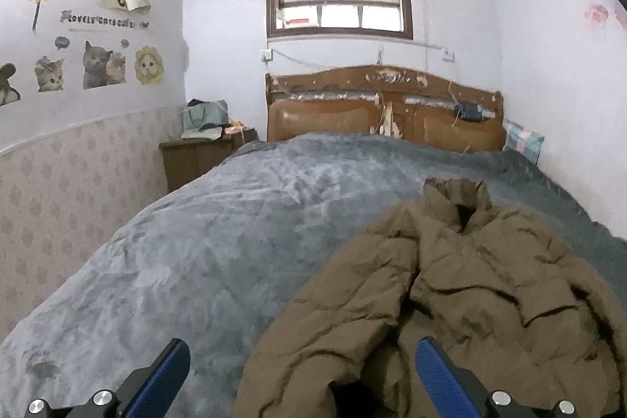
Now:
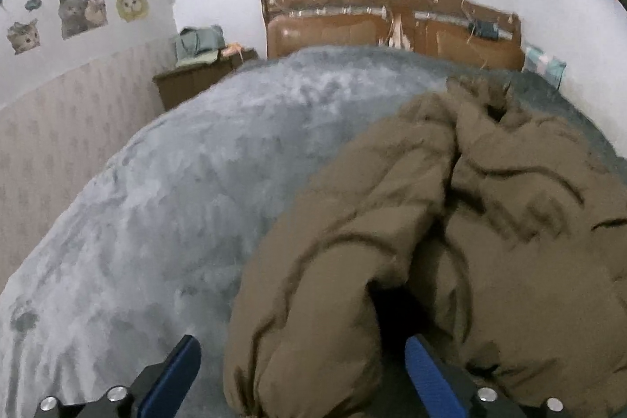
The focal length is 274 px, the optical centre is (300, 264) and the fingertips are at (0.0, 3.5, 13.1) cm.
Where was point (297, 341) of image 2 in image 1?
[286, 413]
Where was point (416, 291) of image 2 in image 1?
[369, 382]
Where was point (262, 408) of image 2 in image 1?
out of view
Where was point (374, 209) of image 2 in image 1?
[345, 322]
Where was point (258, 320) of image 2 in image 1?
[262, 401]
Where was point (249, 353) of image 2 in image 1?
out of view
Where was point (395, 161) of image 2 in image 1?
[367, 277]
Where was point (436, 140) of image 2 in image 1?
[401, 258]
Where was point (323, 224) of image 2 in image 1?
[308, 334]
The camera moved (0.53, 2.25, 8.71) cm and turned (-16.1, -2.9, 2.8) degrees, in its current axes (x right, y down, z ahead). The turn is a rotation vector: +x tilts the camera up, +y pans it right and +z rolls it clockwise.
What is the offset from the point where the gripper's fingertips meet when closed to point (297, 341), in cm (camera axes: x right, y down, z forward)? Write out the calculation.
Match in image 1: (286, 413)
Lens distortion: too large to triangulate
Depth by eye ~ 13.5 cm
Right of the camera = (x - centre x) * depth / focal length = (297 - 300) * 13.5 / 274 = -0.1 cm
Down from the camera = (y - centre y) * depth / focal length = (341 - 264) * 13.5 / 274 = 3.8 cm
Offset = (right, down, depth) - fingertips = (-0.1, 3.8, 13.5) - (0.0, 3.5, 13.1) = (-0.1, 0.3, 0.4) cm
Is that point where the fingertips would close? yes
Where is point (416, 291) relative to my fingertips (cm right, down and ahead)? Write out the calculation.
Match in image 1: (369, 382)
Lens distortion: noticeable, but triangulation still works here
With the camera's turn undone = (369, 382) rotated by (16.1, 2.9, -2.8) degrees = (382, 296)
Disparity in x = 382 - 416 = -34 px
Pixels from centre = 382 - 300 = 82 px
Depth = (focal length * move right - pixels from centre * move ahead) / disparity = (274 * 0.53 - 82 * 8.71) / (-34) = (145.22 - 714.22) / (-34) = -569 / (-34) = 16.7 cm
Right of the camera ~ 7.6 cm
Down from the camera ~ 1.7 cm
Offset = (right, down, depth) - fingertips = (7.6, 1.7, 16.7) - (0.0, 3.5, 13.1) = (7.6, -1.8, 3.6) cm
Is that point where the fingertips would close? no
